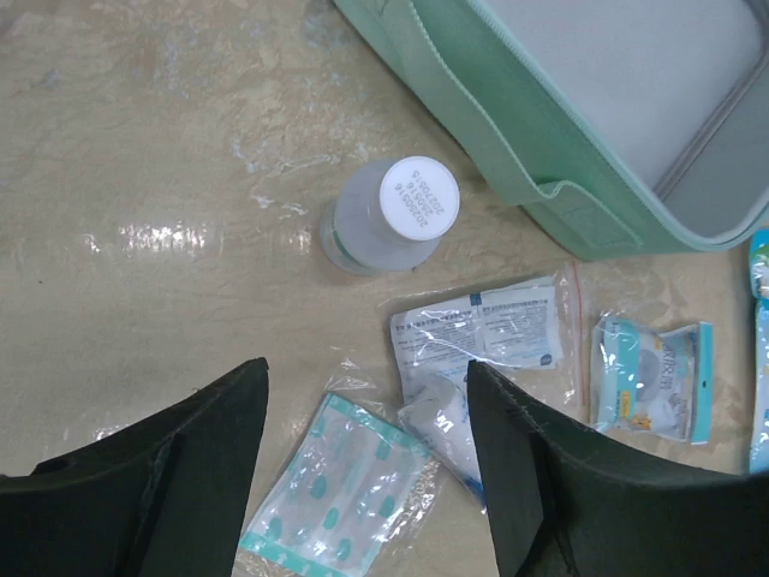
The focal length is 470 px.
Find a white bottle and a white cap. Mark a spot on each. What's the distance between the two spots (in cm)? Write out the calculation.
White bottle: pixel (397, 207), depth: about 15.4 cm
White cap: pixel (417, 191), depth: about 15.6 cm
Gap across the image: about 0.9 cm
Depth gap = 15.6 - 15.4 = 0.2 cm
Straight-line distance = sqrt(gap across the image^2 + depth gap^2) = sqrt(0.9^2 + 0.2^2) = 0.9 cm
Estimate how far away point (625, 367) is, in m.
0.27
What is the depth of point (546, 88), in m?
0.18
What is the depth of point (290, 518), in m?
0.24
